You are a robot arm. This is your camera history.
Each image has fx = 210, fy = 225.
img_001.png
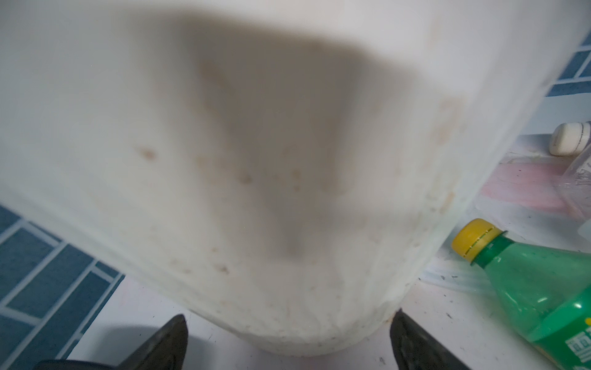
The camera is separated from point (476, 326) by 5.9 inches.
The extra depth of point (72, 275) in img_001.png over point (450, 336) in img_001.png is 3.9 inches.
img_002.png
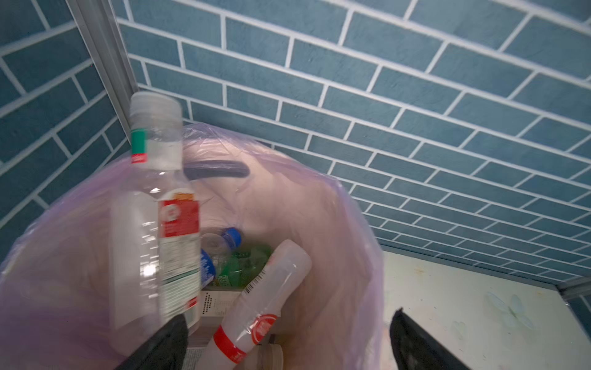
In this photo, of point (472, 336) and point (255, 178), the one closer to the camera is point (255, 178).
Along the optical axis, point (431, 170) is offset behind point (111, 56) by 3.6 inches.
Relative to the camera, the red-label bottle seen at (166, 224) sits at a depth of 6.5 inches.
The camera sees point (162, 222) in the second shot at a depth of 6.4 inches.
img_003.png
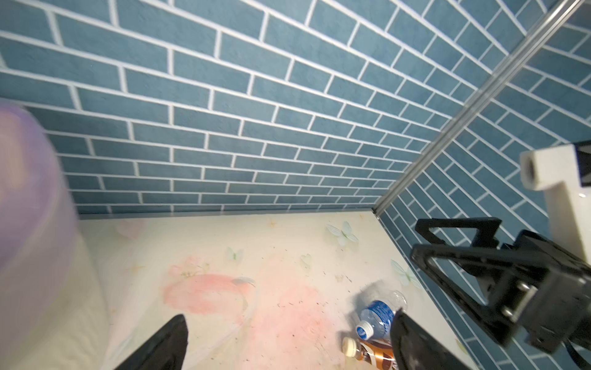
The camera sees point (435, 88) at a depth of 20.7 inches.
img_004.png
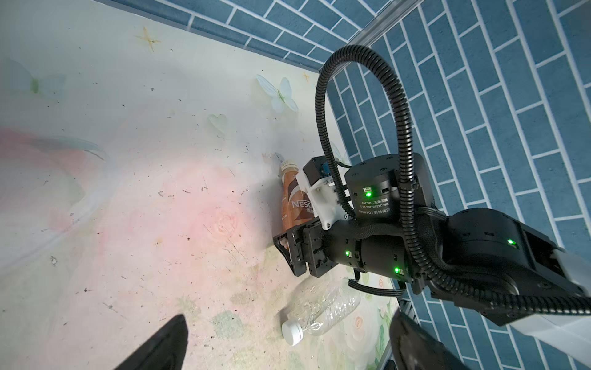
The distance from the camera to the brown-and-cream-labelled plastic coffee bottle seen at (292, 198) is 13.2 inches.
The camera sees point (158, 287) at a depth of 9.4 inches.
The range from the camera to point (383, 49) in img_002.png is 10.6 inches.
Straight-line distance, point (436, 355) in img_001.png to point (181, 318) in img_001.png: 4.0 inches.
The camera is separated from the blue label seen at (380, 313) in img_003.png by 18.7 inches.
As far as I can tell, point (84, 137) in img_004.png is 8.9 inches from the camera.
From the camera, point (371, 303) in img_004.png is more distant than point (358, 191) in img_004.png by 13.3 inches.
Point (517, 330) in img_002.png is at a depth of 20.3 inches.
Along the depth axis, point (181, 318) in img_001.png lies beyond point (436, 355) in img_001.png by 1.1 inches.
